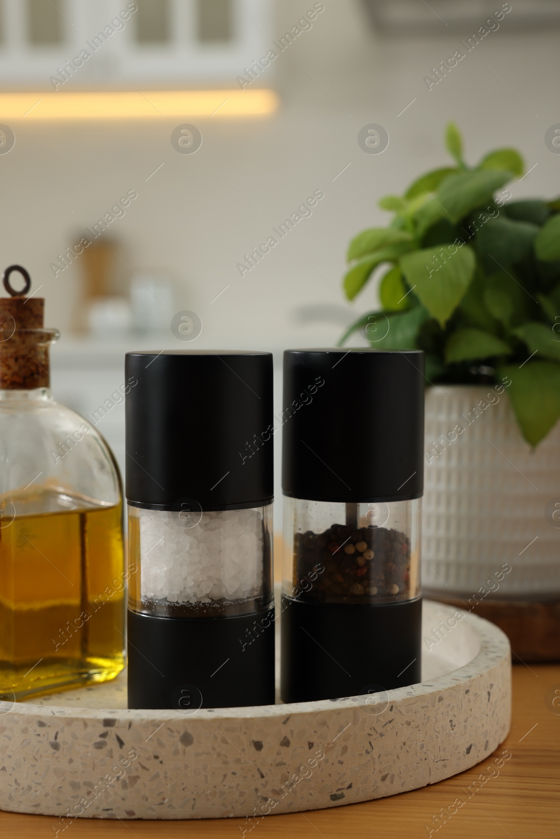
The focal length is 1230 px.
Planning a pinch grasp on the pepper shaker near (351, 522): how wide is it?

5.3 cm, roughly.

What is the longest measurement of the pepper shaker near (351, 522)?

It comes to about 13.5 cm.

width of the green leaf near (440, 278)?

About 3.0 cm.

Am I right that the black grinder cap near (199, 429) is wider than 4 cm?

yes

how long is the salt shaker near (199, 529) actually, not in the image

I'd guess 13.3 cm.

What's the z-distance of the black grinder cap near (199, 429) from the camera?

The black grinder cap near (199, 429) sits about 45.8 cm away.

